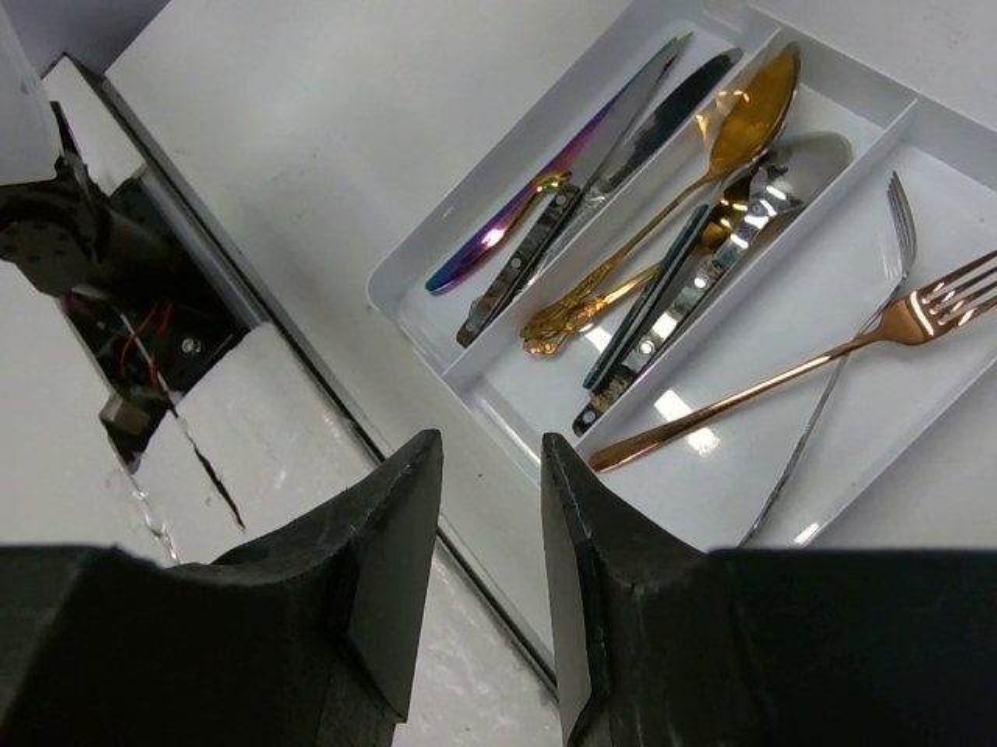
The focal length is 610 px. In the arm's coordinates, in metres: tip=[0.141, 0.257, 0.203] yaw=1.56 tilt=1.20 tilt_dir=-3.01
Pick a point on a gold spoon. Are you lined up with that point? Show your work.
Gold spoon: pixel (756, 117)
Where the gripper would land if lowered vertically: (626, 506)
Offset right in the picture ≈ 0.084 m
Offset up in the picture ≈ 0.194 m
Picture right, in the arm's axes = (cos(yaw), sin(yaw)) = (cos(1.56), sin(1.56)) = (0.011, 1.000)
Picture up, in the arm's axes = (-sin(yaw), cos(yaw)) = (-1.000, 0.011)
Move = offset right * picture right + offset up * picture up = 0.084 * (0.011, 1.000) + 0.194 * (-1.000, 0.011) = (-0.193, 0.086) m
Goal = tip + move = (0.141, 0.257) + (-0.193, 0.086) = (-0.052, 0.343) m
Distance to move = sqrt((-0.193)^2 + 0.086^2) = 0.211 m
Lined up (within 0.02 m)? 0.211 >= 0.02, so no
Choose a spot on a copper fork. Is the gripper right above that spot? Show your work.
Copper fork: pixel (957, 299)
Where the gripper would land if lowered vertically: (626, 506)
Offset right in the picture ≈ 0.156 m
Offset up in the picture ≈ 0.085 m
Picture right, in the arm's axes = (cos(yaw), sin(yaw)) = (cos(1.56), sin(1.56)) = (0.011, 1.000)
Picture up, in the arm's axes = (-sin(yaw), cos(yaw)) = (-1.000, 0.011)
Move = offset right * picture right + offset up * picture up = 0.156 * (0.011, 1.000) + 0.085 * (-1.000, 0.011) = (-0.083, 0.157) m
Goal = tip + move = (0.141, 0.257) + (-0.083, 0.157) = (0.058, 0.414) m
Distance to move = sqrt((-0.083)^2 + 0.157^2) = 0.178 m
Lined up (within 0.02 m)? 0.178 >= 0.02, so no
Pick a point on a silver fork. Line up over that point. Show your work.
Silver fork: pixel (901, 213)
Where the gripper would land if lowered vertically: (626, 506)
Offset right in the picture ≈ 0.146 m
Offset up in the picture ≈ 0.141 m
Picture right, in the arm's axes = (cos(yaw), sin(yaw)) = (cos(1.56), sin(1.56)) = (0.011, 1.000)
Picture up, in the arm's axes = (-sin(yaw), cos(yaw)) = (-1.000, 0.011)
Move = offset right * picture right + offset up * picture up = 0.146 * (0.011, 1.000) + 0.141 * (-1.000, 0.011) = (-0.139, 0.148) m
Goal = tip + move = (0.141, 0.257) + (-0.139, 0.148) = (0.002, 0.405) m
Distance to move = sqrt((-0.139)^2 + 0.148^2) = 0.203 m
Lined up before moving (within 0.02 m)? 0.203 >= 0.02, so no
